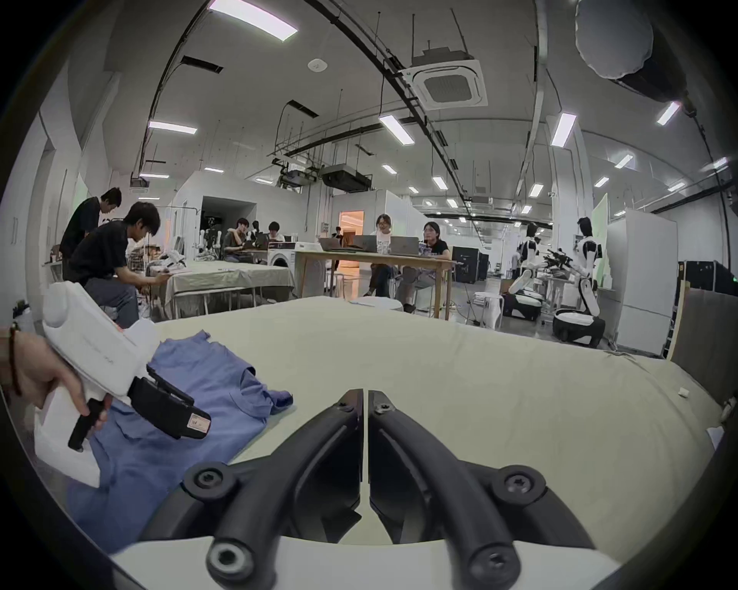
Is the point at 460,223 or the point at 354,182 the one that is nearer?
the point at 354,182

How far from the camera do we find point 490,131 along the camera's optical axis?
4667 mm

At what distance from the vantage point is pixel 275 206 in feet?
22.079

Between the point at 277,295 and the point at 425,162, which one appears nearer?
the point at 277,295

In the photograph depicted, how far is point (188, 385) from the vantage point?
29.1cm

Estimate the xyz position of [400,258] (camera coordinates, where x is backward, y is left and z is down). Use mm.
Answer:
(-1753, -253, -302)

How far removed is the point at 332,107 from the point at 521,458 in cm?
719.7

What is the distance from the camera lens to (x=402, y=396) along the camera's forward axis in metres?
0.377

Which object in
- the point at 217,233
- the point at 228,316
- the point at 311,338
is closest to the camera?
the point at 311,338

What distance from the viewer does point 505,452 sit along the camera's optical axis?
220 mm

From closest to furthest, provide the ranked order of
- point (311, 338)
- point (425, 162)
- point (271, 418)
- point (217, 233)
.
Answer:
point (271, 418) → point (311, 338) → point (217, 233) → point (425, 162)

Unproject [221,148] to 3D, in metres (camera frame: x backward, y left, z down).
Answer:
(-5.349, 5.180, -5.144)

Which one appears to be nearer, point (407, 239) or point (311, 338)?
point (311, 338)

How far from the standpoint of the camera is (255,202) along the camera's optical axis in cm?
610.4

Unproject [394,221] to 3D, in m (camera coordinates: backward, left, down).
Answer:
(-7.373, -0.875, -2.583)

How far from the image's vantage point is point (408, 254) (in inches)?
83.41

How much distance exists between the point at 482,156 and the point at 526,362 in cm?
842.4

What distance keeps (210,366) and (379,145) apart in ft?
28.317

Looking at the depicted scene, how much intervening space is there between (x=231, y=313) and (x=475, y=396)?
885mm

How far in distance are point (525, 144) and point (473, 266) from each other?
465.2 centimetres

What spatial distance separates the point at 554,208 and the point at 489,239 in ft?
12.424

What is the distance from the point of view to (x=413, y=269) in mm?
2471

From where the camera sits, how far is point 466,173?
24.348ft
